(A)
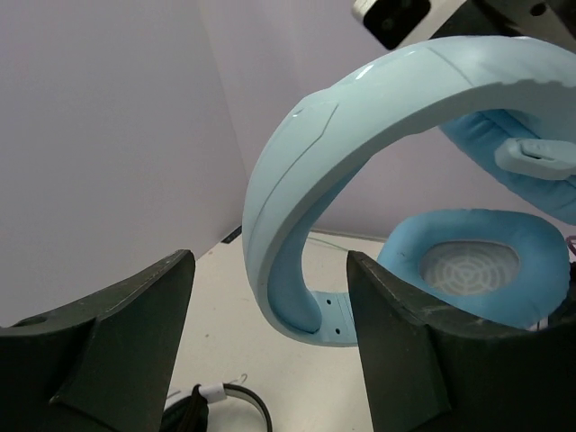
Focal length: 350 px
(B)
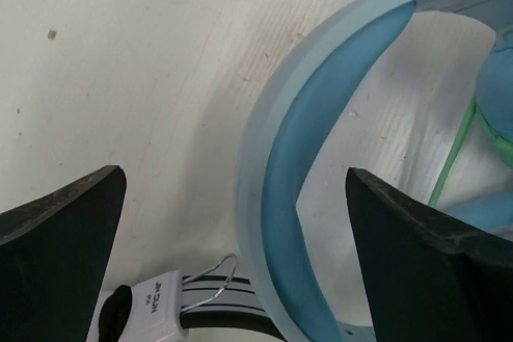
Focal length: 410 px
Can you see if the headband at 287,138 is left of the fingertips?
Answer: No.
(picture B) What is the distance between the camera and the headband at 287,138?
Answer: 0.140 metres or so.
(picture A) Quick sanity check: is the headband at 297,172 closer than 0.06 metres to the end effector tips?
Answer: Yes.
